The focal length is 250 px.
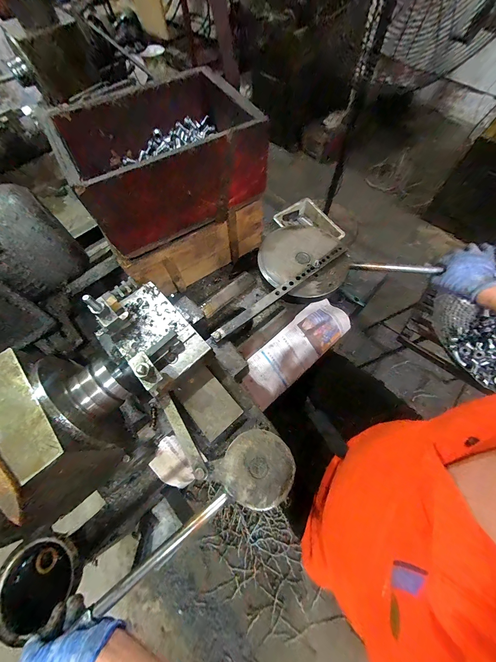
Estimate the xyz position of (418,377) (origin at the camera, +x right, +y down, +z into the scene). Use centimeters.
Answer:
(87.1, 23.7, 127.2)

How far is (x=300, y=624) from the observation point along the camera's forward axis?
3.034 feet

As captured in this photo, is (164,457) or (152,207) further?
(164,457)

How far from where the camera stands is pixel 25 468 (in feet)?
0.81

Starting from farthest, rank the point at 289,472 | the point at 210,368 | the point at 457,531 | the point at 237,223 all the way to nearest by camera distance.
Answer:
the point at 237,223 → the point at 210,368 → the point at 289,472 → the point at 457,531

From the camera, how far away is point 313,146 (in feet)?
6.72

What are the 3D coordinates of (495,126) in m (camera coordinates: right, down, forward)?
(1.162, -0.963, 1.168)

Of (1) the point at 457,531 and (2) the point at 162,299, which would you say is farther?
(2) the point at 162,299

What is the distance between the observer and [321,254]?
528mm

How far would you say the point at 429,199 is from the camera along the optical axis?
1.76 m

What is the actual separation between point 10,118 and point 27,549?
1.08 m

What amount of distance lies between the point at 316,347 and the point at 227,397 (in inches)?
10.90

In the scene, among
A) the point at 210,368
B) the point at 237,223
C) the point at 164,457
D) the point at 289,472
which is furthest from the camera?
the point at 237,223

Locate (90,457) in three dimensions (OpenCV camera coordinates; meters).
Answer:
(-0.195, 0.157, 0.308)

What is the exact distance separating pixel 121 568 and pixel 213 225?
4.361ft

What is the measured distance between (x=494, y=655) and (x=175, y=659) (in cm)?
137.1

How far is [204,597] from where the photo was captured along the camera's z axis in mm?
971

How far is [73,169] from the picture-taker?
0.39 meters

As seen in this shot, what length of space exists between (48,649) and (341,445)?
48.2cm

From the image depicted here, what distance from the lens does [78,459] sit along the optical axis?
291mm

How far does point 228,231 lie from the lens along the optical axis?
597 millimetres

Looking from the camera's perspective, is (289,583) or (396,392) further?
(396,392)

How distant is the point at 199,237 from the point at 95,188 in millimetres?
226
